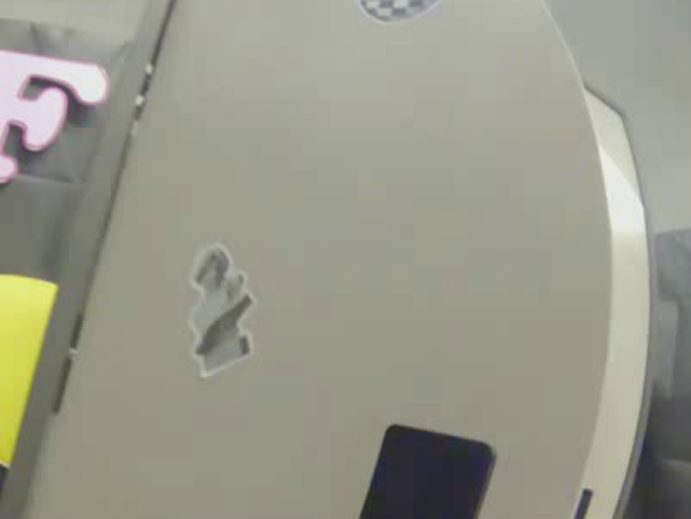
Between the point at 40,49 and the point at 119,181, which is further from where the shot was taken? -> The point at 40,49
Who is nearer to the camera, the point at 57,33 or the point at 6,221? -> The point at 6,221
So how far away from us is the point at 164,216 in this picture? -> 295mm
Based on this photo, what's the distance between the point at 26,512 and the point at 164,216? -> 214mm
